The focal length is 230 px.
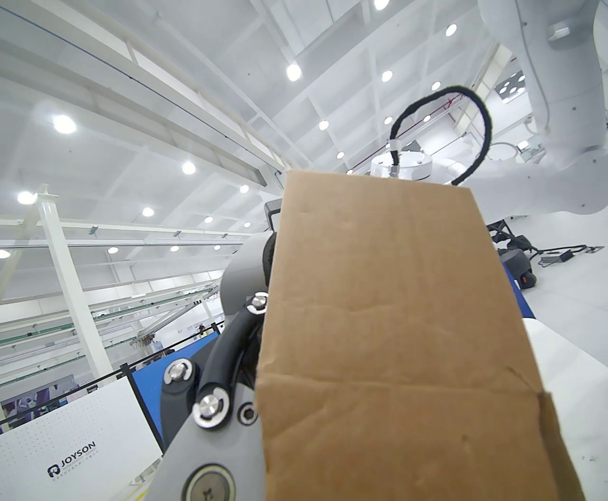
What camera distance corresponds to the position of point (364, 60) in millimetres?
7996

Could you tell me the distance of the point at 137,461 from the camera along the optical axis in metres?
2.022

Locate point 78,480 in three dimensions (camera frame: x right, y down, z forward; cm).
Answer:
(-181.6, 187.0, 160.5)

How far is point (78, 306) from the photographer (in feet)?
8.078

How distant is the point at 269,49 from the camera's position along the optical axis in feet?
19.764

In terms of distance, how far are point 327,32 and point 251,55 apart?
106.94 inches

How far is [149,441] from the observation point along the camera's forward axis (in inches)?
86.27

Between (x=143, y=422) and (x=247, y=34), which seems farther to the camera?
(x=247, y=34)

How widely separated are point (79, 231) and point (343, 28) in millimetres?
8978

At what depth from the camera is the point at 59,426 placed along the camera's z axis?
1709 mm

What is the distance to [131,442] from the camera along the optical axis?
2.066 meters

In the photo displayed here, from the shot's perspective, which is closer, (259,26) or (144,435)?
(144,435)

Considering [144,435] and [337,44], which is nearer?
[144,435]

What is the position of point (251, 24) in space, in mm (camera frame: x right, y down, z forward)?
(-1087, -5735, 5249)

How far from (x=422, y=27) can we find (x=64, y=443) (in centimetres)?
1354.9

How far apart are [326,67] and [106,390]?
9.329 m

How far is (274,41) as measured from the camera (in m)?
5.927
